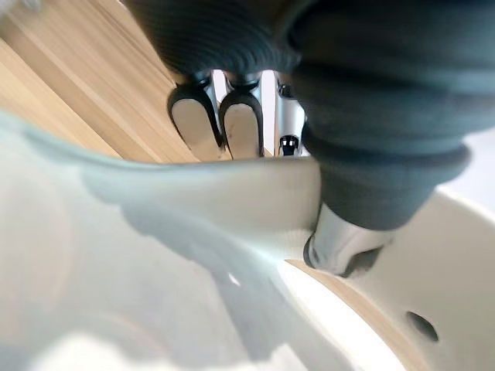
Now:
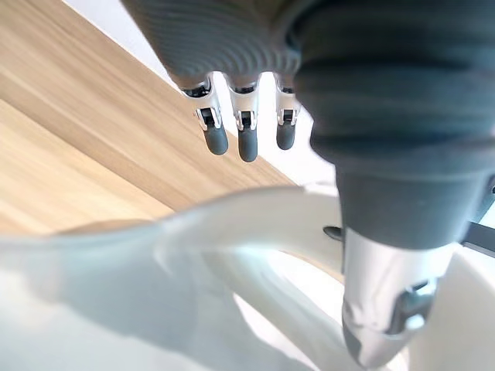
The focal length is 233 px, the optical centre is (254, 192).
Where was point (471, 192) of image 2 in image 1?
on the gripper
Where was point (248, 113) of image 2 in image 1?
moved
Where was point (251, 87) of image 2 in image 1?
on the gripper
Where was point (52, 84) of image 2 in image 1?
[181, 144]
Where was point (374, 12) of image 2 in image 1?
on the gripper
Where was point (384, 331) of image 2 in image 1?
on the gripper
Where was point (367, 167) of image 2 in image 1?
on the gripper
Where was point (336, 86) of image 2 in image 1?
on the gripper
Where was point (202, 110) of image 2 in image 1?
moved
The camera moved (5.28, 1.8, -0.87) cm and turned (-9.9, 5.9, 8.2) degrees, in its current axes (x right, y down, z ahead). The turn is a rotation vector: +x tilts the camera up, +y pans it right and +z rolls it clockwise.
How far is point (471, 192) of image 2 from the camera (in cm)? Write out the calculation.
Same point in image 1: it moves with the camera, so can't triangulate
Depth by eye ≈ 4.9 cm
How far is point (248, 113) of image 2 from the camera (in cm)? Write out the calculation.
Same point in image 1: it moved, so can't triangulate
Depth by eye ≈ 12.3 cm
